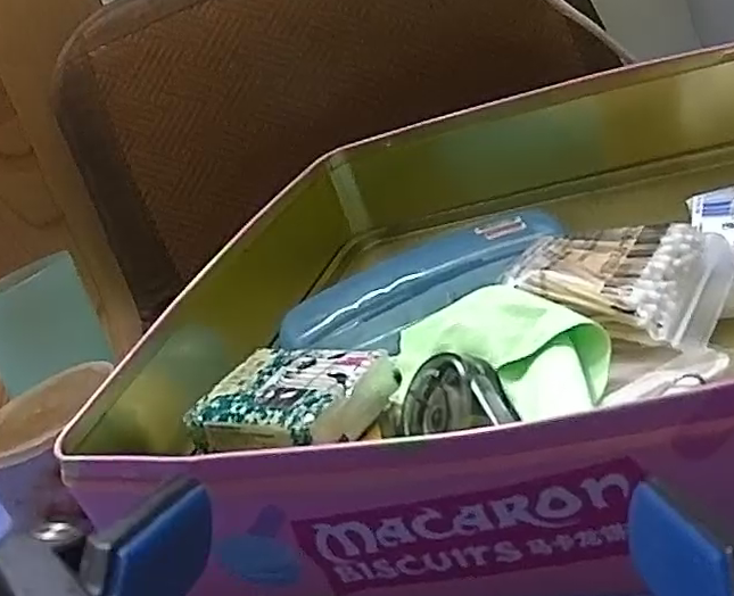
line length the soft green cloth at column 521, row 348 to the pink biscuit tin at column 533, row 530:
8.6 centimetres
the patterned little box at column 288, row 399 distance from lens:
32.7 centimetres
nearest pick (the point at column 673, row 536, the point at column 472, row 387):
the point at column 673, row 536
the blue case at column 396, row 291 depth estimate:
39.5 centimetres
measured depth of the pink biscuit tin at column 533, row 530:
22.1 centimetres
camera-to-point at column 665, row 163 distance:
46.6 centimetres
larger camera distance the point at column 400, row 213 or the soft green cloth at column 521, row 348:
the point at column 400, row 213
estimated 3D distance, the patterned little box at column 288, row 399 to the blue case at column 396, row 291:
9.1 centimetres
